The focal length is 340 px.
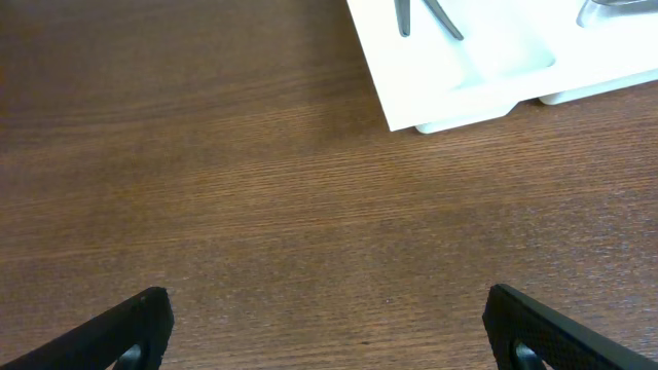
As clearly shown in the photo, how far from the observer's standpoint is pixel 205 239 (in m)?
0.206

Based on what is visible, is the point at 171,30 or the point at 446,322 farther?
the point at 171,30

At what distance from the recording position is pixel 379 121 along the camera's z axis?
225mm

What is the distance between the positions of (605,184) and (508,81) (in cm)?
8.1

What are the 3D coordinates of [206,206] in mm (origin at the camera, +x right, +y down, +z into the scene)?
(-81, 13, 217)

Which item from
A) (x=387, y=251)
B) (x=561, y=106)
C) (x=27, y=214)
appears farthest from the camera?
(x=27, y=214)

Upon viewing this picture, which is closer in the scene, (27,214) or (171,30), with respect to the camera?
(27,214)

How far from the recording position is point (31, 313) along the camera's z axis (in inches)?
7.97

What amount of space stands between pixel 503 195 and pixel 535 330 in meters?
0.129

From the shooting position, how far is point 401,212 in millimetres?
194

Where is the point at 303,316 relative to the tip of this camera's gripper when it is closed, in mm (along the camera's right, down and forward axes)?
(-13, 35, 81)

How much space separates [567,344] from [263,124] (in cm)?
21.3

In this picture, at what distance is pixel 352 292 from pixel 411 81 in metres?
0.151

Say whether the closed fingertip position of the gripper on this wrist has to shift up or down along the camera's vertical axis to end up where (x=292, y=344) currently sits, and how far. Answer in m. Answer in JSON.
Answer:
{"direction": "down", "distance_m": 0.048}

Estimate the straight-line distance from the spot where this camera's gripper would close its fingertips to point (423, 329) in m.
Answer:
0.091

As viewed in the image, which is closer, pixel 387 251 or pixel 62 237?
pixel 387 251

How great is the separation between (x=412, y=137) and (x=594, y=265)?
0.386 feet

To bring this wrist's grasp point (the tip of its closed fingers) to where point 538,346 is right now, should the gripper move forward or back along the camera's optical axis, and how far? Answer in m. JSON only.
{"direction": "back", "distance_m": 0.023}

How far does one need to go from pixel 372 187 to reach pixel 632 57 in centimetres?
14.5

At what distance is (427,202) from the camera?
194 millimetres

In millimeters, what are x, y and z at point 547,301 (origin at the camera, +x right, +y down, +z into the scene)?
(106, 56, 161)

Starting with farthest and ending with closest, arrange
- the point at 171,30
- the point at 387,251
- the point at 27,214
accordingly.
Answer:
the point at 171,30
the point at 27,214
the point at 387,251

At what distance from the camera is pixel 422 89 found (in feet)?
0.761

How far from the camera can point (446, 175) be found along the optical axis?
0.200 meters

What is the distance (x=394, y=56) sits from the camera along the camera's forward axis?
251mm

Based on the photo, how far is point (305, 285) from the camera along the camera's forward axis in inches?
7.22

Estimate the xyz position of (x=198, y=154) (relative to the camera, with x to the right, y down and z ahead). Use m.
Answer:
(-0.094, -0.022, 0.238)
